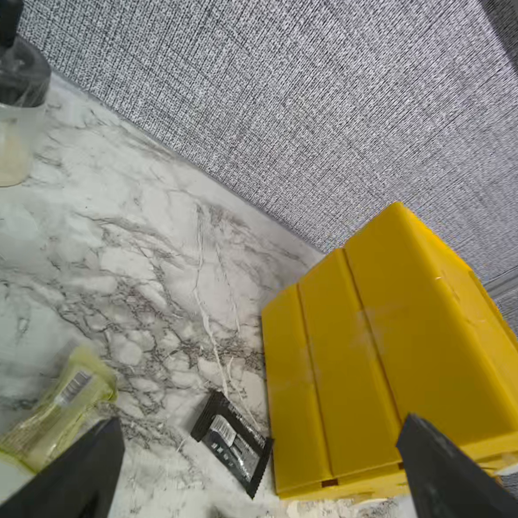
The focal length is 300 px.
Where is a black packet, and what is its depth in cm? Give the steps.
Location: (234, 441)
Edge pixels: (200, 413), (264, 470)
Apparent size = √((264 − 200)² + (470 − 413)²) = 86 px
Real size ≈ 7.9 cm
Depth = focal length × real size ÷ apparent size = 300 × 7.9 ÷ 86 = 27.6 cm
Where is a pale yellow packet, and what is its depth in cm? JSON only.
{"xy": [43, 435], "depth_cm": 19.0}
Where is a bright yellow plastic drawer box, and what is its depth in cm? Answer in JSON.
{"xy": [387, 336], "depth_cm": 25.2}
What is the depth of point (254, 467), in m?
0.276
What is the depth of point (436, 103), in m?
0.494
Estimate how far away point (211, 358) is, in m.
0.329
